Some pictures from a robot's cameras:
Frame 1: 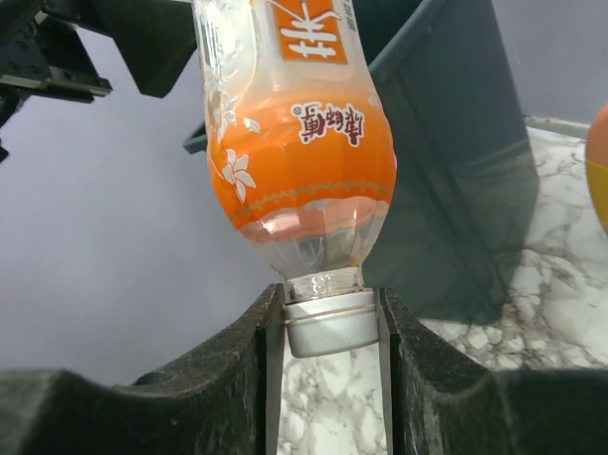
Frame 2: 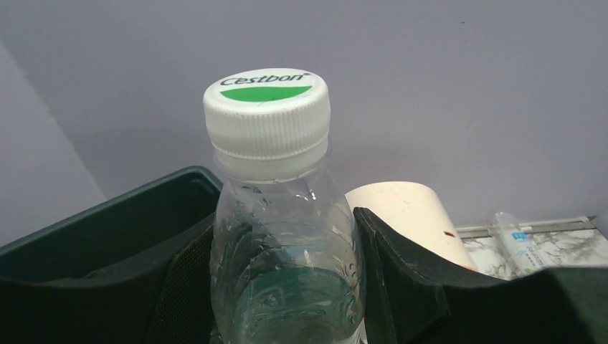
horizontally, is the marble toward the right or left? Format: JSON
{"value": "right"}
